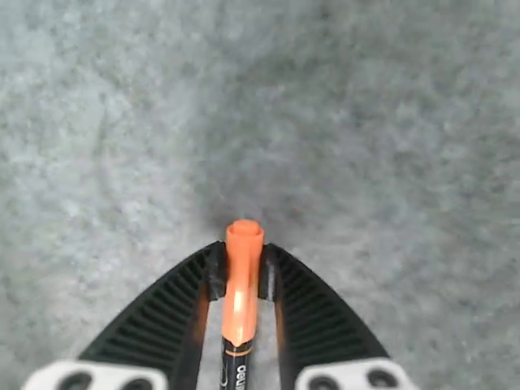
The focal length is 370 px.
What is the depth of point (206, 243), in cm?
13.2
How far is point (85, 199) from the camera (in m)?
0.130
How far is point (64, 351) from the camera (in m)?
0.147
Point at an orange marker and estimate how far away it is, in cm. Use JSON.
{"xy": [244, 233], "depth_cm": 11.8}
